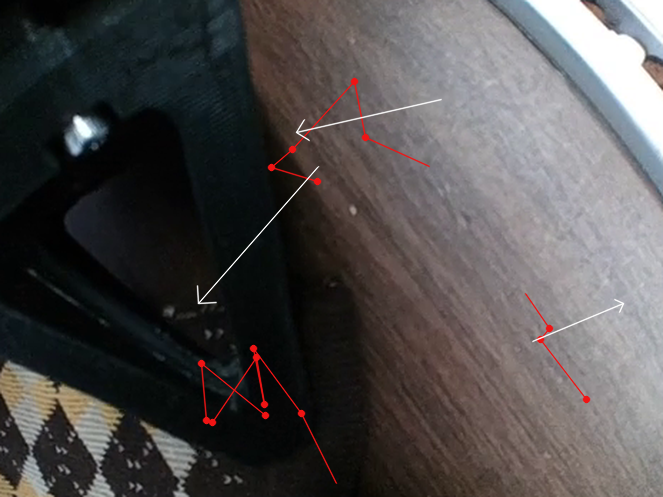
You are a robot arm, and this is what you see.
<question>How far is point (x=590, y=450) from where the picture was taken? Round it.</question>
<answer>Approx. 8 centimeters.</answer>
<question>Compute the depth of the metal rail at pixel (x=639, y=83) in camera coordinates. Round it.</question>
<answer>Approx. 8 centimeters.</answer>
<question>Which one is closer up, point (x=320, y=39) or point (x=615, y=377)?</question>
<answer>Point (x=615, y=377).</answer>
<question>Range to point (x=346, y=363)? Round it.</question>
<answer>Approx. 9 centimeters.</answer>
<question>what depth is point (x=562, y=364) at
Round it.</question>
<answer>Approx. 8 centimeters.</answer>
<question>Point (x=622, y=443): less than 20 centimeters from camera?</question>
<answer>Yes.</answer>
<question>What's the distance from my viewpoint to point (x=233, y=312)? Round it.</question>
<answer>Approx. 7 centimeters.</answer>
